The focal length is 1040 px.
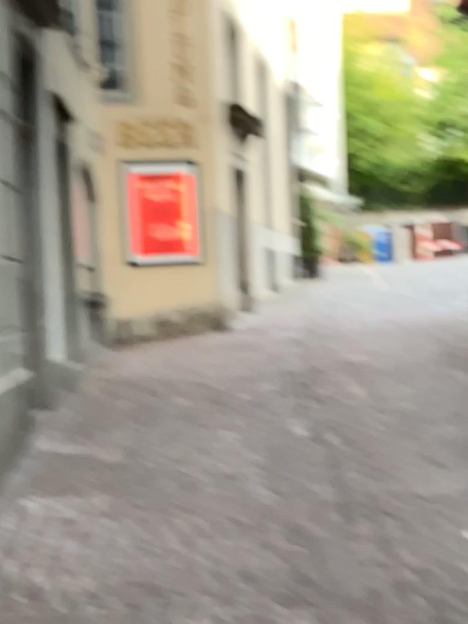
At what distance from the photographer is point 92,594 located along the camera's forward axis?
3904mm

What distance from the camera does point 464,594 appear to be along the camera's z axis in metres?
3.77

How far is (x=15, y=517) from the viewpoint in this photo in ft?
16.0

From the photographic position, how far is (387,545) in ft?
14.3

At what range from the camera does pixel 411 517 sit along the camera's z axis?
4.73 meters
